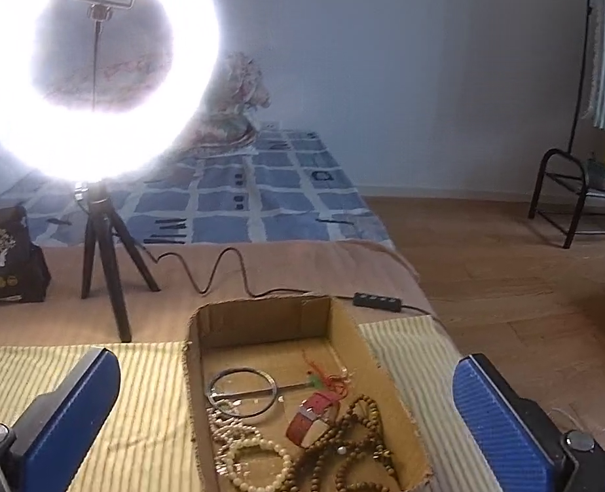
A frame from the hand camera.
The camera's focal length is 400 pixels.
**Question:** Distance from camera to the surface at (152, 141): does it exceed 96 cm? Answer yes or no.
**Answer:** no

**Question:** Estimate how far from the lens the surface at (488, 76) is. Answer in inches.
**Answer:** 65.3 in

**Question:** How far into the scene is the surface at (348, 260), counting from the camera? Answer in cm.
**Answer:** 67.9 cm

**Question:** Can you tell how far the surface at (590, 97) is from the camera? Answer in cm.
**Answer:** 137.9 cm

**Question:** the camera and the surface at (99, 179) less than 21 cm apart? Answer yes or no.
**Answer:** no

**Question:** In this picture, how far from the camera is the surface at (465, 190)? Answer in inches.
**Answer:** 76.2 in

